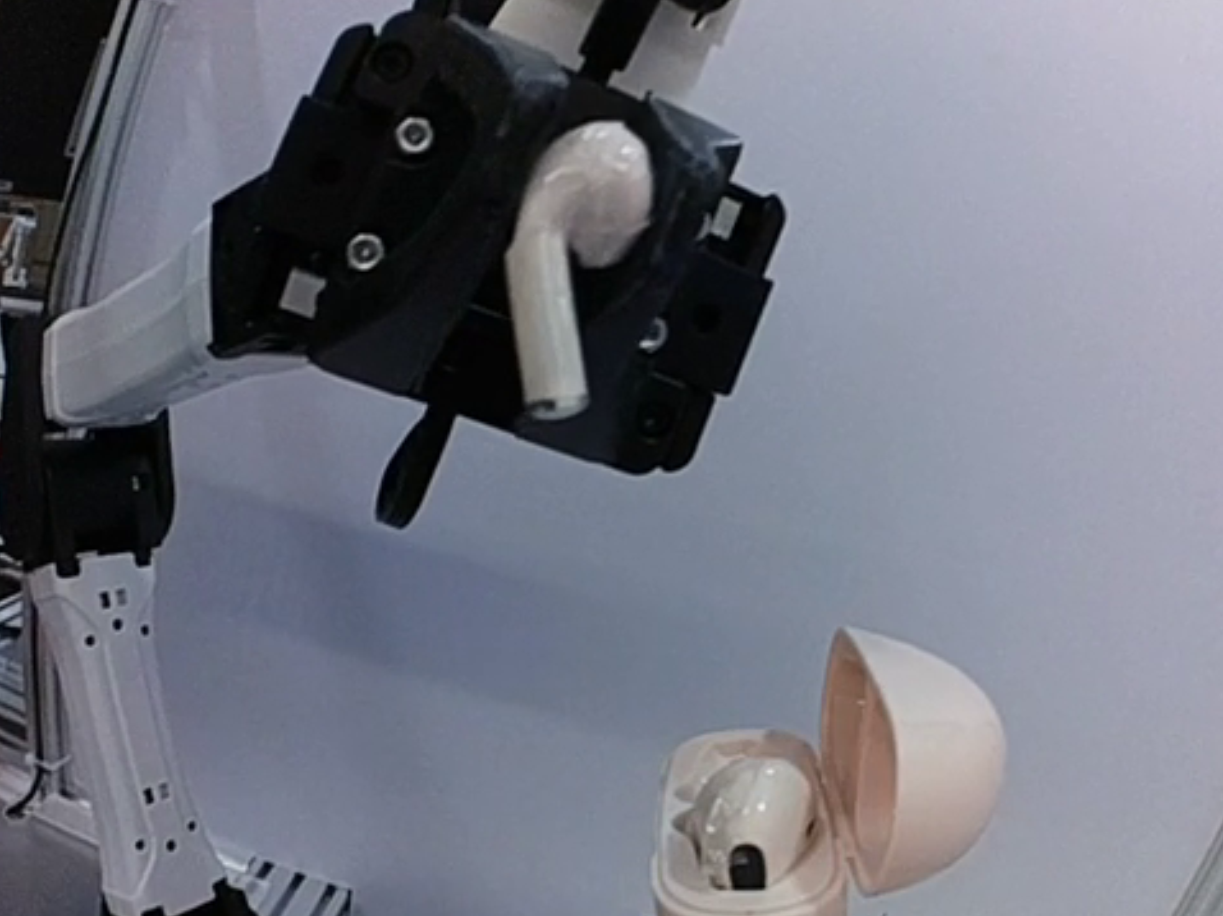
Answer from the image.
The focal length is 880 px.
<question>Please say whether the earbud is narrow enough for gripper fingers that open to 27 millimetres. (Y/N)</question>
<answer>Y</answer>
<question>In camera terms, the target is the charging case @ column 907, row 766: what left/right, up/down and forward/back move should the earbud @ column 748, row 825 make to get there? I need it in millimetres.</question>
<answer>15 millimetres to the right; 7 millimetres up; 5 millimetres back</answer>
